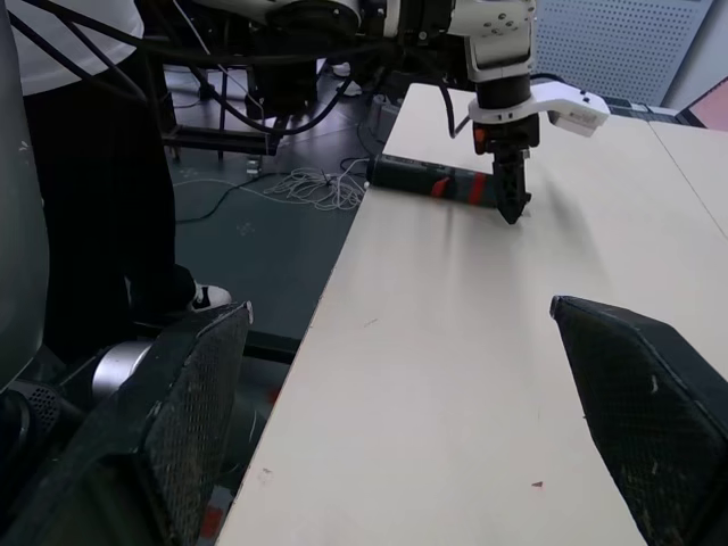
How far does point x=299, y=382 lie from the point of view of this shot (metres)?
0.299 meters
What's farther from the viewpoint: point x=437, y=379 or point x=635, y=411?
Point x=437, y=379
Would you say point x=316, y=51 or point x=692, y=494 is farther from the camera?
Point x=316, y=51
